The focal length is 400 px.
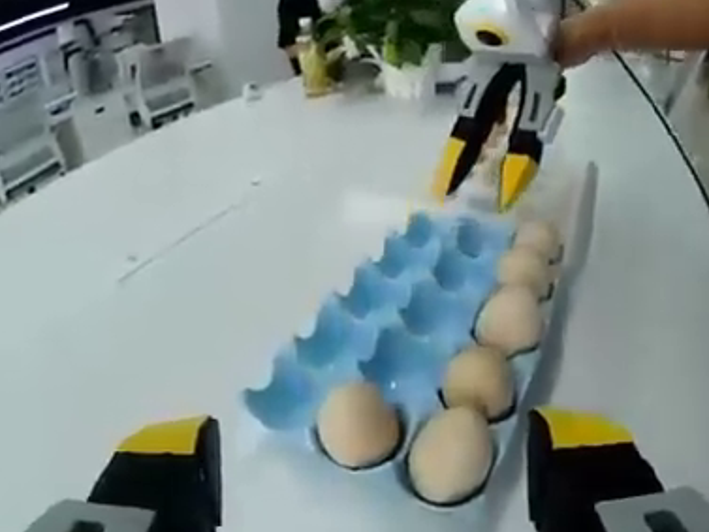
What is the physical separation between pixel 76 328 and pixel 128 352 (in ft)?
0.29

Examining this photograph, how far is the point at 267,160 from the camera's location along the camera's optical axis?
1.976 ft

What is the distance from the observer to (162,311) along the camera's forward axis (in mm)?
331

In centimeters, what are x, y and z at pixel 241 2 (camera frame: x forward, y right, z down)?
(252.6, -90.2, -201.9)

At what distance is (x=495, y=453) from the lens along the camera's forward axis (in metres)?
0.17

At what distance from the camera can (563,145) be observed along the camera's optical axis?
21.37 inches

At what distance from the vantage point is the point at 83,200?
1.944 feet

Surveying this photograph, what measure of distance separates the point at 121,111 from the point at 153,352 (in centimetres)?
248.7

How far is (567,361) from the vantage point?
240 millimetres

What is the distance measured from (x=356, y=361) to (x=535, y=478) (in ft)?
0.48

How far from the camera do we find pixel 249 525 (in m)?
0.18

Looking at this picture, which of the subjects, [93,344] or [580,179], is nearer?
[93,344]

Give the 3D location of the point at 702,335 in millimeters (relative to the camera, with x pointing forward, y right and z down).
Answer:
(224, 274, 63)

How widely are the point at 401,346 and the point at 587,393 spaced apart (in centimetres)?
12.7

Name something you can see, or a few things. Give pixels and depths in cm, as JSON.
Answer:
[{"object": "potted plant", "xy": [410, 10], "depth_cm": 66.1}, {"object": "bottle", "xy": [313, 61], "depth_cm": 90.1}, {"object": "white table", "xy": [34, 339], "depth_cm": 30.7}, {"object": "blue egg tray", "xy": [401, 311], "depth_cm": 25.6}]

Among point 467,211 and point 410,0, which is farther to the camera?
point 410,0

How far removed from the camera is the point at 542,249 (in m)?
0.28

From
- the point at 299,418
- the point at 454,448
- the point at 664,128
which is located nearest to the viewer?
the point at 454,448
